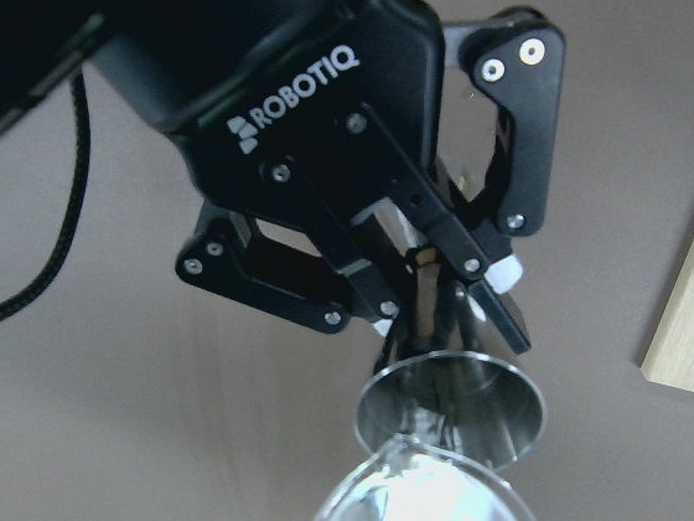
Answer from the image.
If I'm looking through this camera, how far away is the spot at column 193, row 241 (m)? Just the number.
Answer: 0.182
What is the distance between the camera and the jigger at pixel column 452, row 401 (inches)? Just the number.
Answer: 6.5
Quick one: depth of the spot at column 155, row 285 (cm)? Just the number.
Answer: 50.2
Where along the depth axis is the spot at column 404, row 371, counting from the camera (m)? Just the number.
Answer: 0.170
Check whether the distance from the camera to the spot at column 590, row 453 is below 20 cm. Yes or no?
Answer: no
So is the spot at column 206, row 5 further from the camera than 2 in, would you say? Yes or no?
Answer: yes
